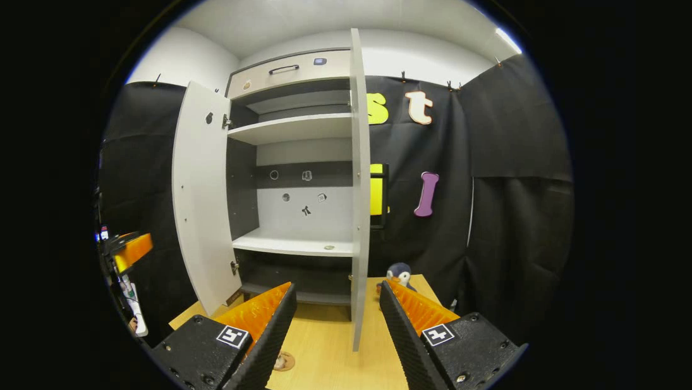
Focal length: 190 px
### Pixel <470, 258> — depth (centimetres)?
105.6cm.

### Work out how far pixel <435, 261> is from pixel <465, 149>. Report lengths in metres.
0.912m.

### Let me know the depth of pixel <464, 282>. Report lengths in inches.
41.9in.

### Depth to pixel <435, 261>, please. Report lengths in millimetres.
1155mm.

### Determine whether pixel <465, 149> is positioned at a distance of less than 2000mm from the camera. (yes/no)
Yes.

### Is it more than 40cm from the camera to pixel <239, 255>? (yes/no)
Yes.

